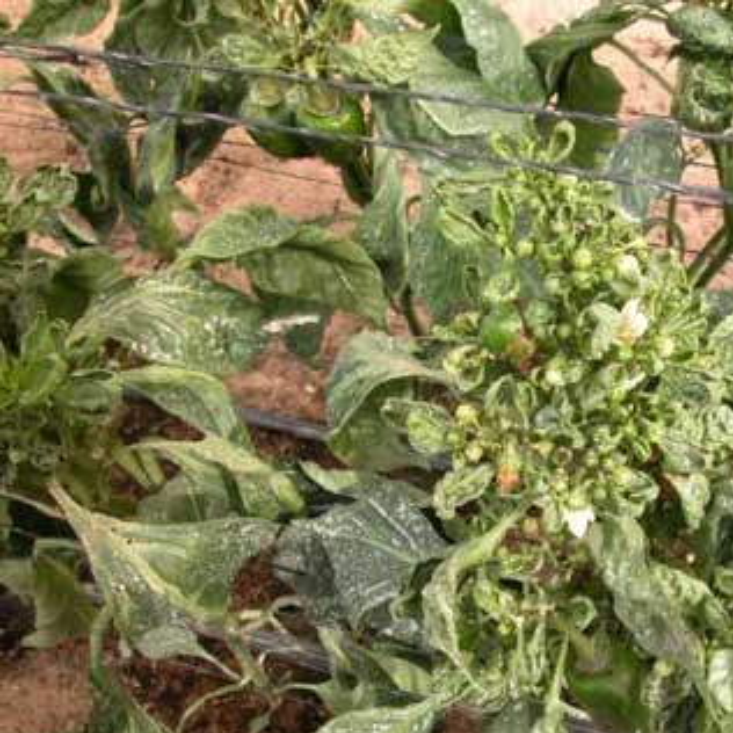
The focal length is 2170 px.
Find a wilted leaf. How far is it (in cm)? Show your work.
Position in the image: (165, 564)
Edges: (89, 557), (263, 548)
Apparent size = sqrt((263 - 89)^2 + (557 - 548)^2) = 174 px
Physical size ≈ 10.4 cm
Distance from the camera = focal length * physical size / apparent size = 2170 * 10.4 / 174 = 129.7 cm
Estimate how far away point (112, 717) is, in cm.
133.2
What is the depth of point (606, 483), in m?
1.087
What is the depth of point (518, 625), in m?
1.116
